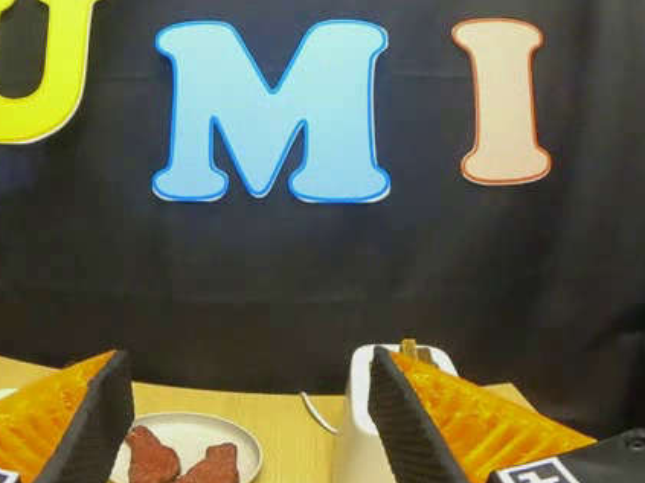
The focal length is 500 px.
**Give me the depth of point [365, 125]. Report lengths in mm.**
Around 770mm.

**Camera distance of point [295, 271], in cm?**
Around 81.2cm.

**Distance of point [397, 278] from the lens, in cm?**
Around 83.0cm.

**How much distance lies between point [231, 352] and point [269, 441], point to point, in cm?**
Roughly 23.4cm.

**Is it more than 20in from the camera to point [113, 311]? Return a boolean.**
True

